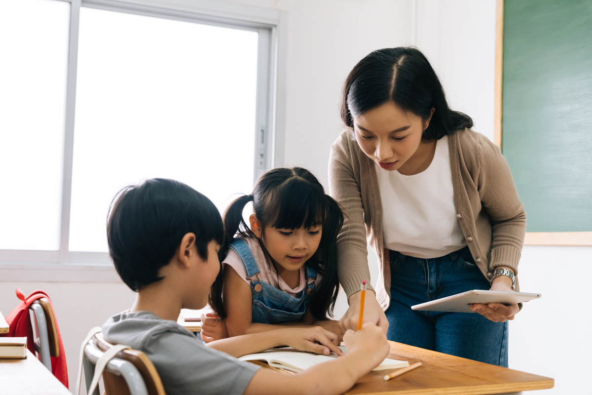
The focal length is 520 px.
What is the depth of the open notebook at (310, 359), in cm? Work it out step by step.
Edge pixels: (239, 358), (408, 365)
Actual size ≈ 31.1 cm
Apparent size = √((408 - 239)² + (365 - 358)²) = 169 px
Depth = focal length · actual size / apparent size = 520 · 31.1 / 169 = 95.7 cm
